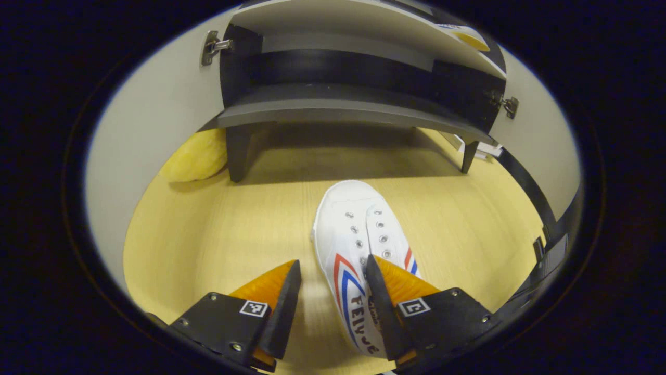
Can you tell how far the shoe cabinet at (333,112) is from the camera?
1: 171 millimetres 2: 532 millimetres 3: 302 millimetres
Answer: 1
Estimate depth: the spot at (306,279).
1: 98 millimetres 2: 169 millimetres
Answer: 2
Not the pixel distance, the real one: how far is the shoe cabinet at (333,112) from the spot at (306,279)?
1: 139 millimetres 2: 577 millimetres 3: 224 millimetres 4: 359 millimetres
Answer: 3
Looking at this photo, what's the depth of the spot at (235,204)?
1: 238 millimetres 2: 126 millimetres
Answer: 1
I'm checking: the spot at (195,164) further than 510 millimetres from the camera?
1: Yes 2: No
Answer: 2
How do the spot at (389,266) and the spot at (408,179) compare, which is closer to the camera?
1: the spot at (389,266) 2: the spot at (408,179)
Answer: 1
